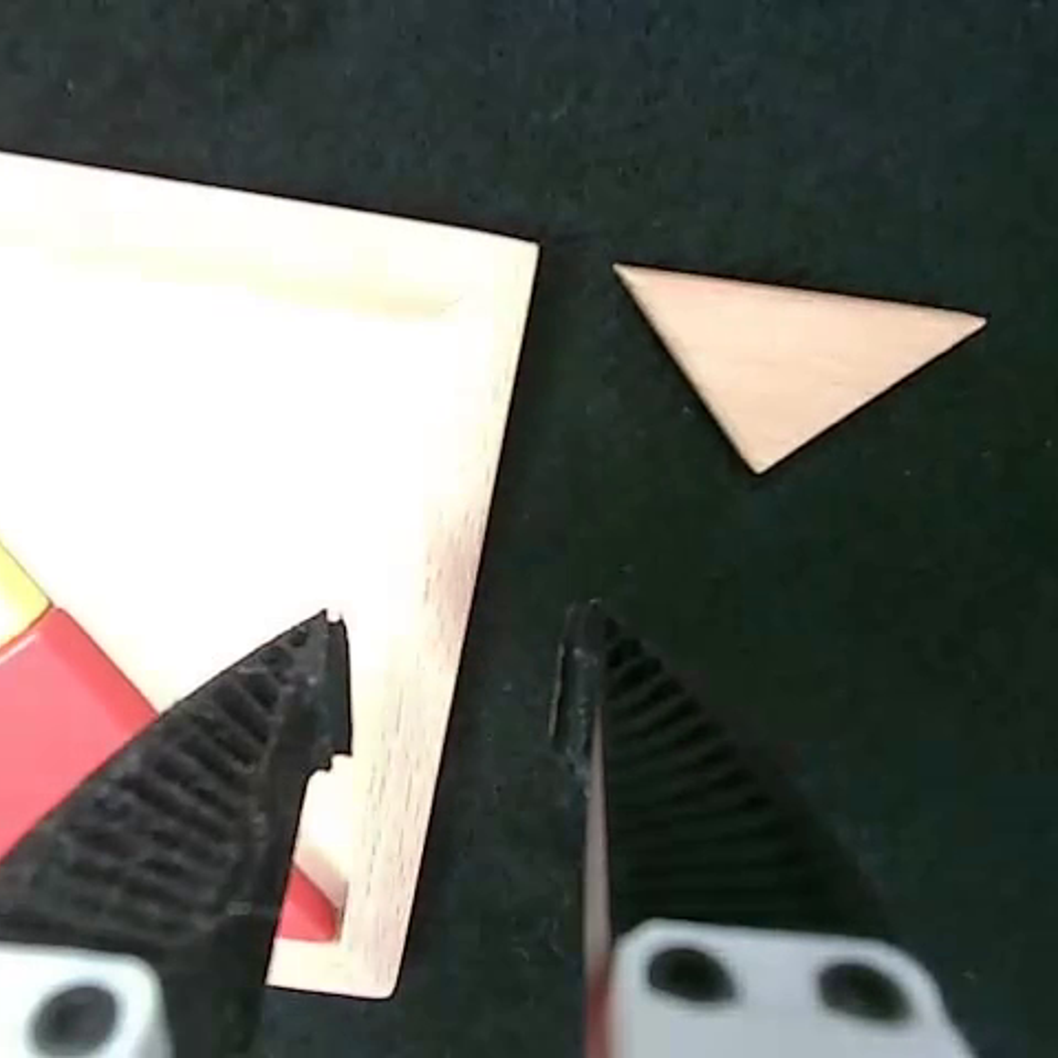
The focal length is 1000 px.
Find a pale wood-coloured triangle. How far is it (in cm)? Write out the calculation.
Location: (792, 355)
Opposite edges: (775, 464), (799, 289)
Size in the image = sqrt((799 - 775)**2 + (464 - 289)**2) = 177 px
Physical size ~ 2.3 cm
Depth = focal length * physical size / size in the image = 1000 * 2.3 / 177 = 13.0 cm
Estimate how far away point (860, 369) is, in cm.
13.3
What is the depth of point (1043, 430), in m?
0.143
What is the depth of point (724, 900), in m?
0.083
